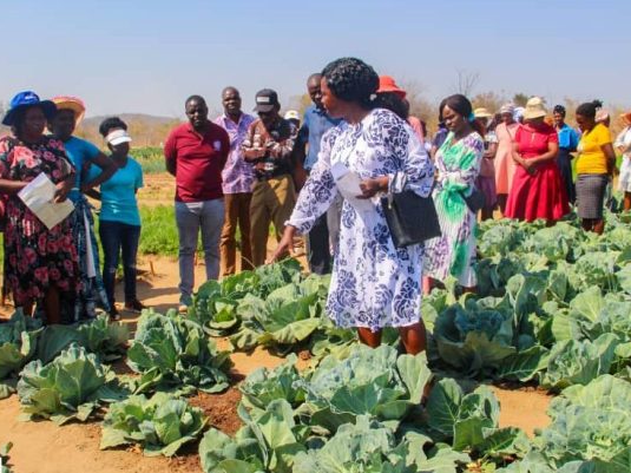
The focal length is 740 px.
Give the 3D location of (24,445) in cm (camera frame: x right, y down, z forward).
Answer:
(-150, 107, 377)

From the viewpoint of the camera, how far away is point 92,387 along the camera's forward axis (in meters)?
4.15

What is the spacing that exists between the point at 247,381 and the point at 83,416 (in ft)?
3.12

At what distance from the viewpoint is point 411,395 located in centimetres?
341

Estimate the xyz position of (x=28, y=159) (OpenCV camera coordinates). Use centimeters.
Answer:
(-193, -52, 495)

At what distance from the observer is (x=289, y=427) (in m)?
3.15

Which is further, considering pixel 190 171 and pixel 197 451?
pixel 190 171

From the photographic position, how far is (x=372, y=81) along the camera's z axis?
3.54 m

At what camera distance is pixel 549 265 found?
685 cm

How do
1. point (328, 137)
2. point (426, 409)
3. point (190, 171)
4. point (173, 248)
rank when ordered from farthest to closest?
point (173, 248), point (190, 171), point (328, 137), point (426, 409)

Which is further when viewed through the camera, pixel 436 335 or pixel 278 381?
pixel 436 335

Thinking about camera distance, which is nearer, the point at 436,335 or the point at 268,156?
the point at 436,335

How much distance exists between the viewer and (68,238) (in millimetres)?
5180

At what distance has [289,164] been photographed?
7248 mm

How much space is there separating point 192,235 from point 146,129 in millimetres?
64692

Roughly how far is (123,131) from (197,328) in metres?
2.35

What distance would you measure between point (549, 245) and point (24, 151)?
15.3 ft

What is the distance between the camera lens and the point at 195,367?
4447 millimetres

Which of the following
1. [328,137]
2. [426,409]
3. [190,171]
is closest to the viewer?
[426,409]

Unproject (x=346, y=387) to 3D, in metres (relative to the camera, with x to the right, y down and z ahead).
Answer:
(0.14, 0.67, 3.27)

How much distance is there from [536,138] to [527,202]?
75 cm

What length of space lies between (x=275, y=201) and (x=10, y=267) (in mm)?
2767

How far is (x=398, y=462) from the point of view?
2.71 m
